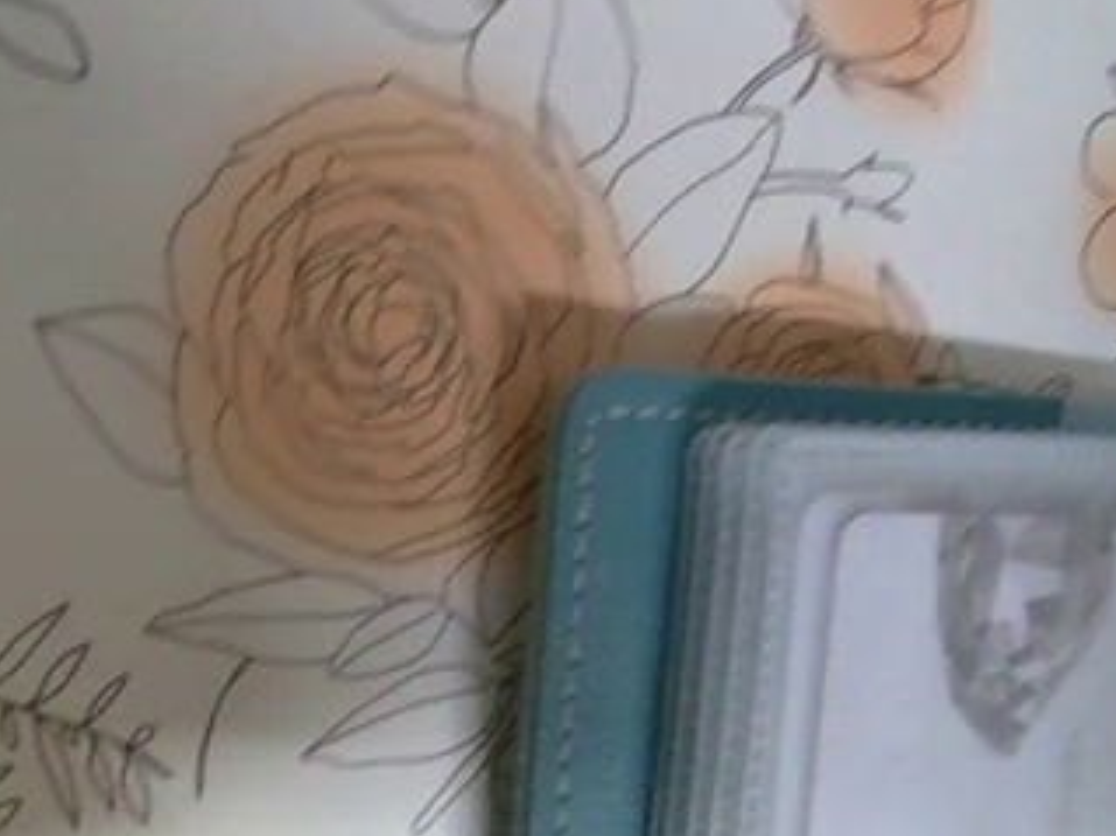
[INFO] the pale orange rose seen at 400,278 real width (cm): 3.4
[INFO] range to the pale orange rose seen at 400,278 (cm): 11.2
